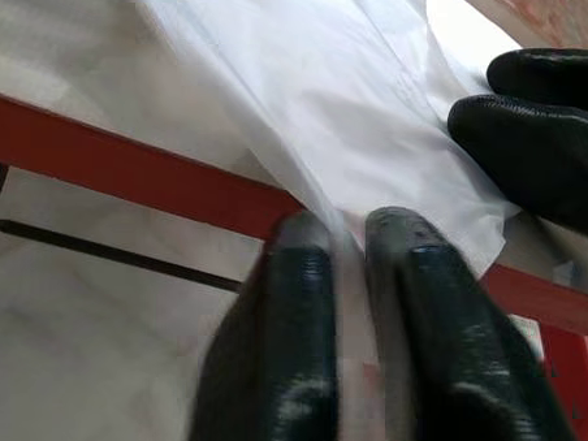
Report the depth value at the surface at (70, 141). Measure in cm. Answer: Roughly 9.0 centimeters.
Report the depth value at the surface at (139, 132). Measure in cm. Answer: Roughly 9.3 centimeters.
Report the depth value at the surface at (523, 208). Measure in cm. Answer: Roughly 14.0 centimeters.
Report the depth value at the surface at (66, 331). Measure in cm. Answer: Roughly 80.7 centimeters.
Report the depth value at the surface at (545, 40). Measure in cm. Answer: Roughly 23.6 centimeters.
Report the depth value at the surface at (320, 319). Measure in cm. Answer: Roughly 6.6 centimeters.
